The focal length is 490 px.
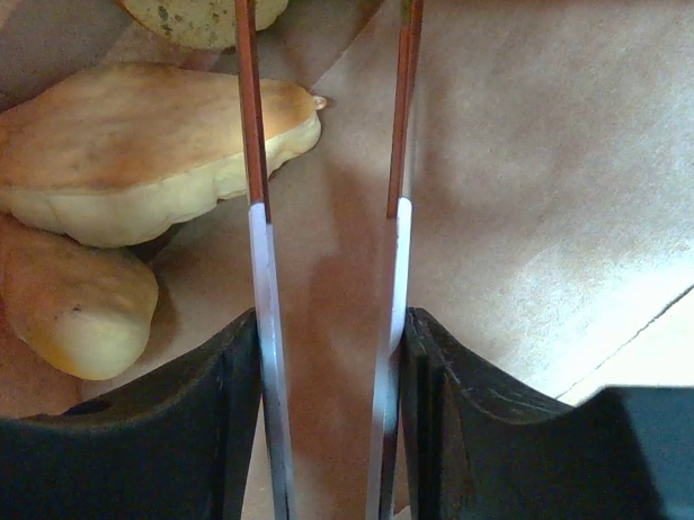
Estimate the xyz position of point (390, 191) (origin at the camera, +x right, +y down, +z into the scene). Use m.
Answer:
(0.018, -0.028, 0.198)

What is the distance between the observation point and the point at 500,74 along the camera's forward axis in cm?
18.8

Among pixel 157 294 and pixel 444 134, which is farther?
pixel 157 294

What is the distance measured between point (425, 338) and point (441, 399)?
2.6 centimetres

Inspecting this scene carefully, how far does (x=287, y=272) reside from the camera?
8.57 inches

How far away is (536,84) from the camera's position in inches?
7.18

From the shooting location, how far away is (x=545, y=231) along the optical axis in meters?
0.178

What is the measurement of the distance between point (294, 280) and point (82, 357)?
0.282 feet

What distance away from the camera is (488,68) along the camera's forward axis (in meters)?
0.190

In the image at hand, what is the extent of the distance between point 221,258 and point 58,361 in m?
0.081

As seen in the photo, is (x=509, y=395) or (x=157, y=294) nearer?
(x=509, y=395)

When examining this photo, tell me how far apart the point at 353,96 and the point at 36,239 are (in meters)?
0.148

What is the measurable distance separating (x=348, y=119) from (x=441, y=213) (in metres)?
0.059

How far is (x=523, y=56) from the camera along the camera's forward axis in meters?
0.185

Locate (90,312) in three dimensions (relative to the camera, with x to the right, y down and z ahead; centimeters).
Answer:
(-9.0, 1.8, 17.3)

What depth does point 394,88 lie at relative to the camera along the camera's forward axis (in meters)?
0.204

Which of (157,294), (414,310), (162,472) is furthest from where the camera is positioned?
(157,294)

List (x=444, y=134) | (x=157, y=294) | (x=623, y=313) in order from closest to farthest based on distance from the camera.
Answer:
(x=623, y=313) → (x=444, y=134) → (x=157, y=294)

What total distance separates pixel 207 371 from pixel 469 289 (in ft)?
0.393

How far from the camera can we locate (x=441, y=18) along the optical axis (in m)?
0.199

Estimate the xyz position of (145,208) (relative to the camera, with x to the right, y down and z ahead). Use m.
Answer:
(-0.084, -0.021, 0.206)

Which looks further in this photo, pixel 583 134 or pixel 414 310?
pixel 583 134

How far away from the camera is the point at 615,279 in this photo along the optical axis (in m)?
0.167
